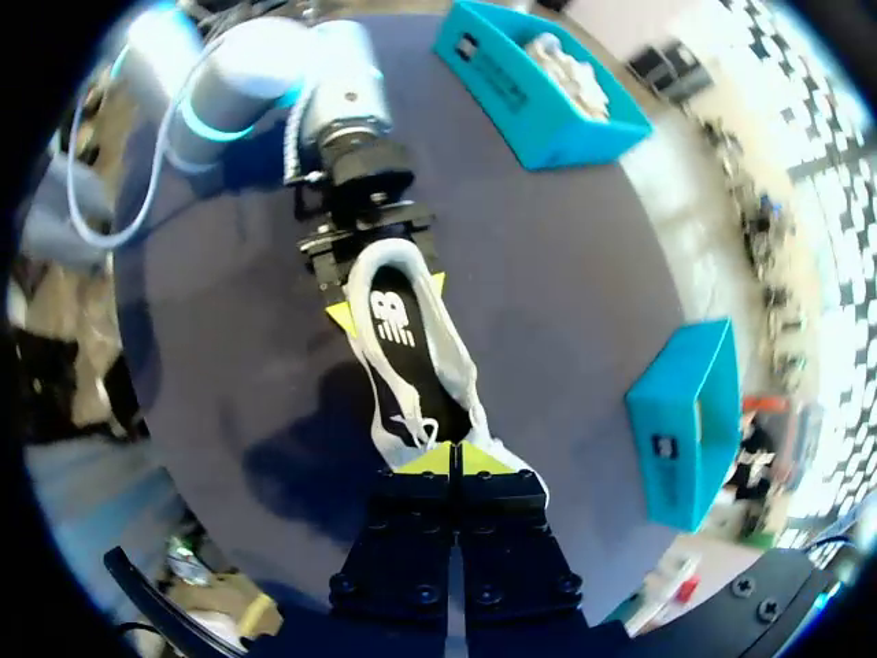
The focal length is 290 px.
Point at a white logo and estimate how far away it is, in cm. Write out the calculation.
Position in the image: (388, 309)
Opposite edges: (384, 292), (397, 342)
Size in the image = √((397 − 384)² + (342 − 292)²) = 52 px
True size ≈ 5.0 cm
Depth = focal length × true size ÷ size in the image = 290 × 5.0 ÷ 52 = 27.9 cm
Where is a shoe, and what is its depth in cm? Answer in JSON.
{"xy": [409, 348], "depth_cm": 27.3}
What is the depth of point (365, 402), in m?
0.291
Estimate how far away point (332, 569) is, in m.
0.248
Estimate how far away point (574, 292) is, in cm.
40.6
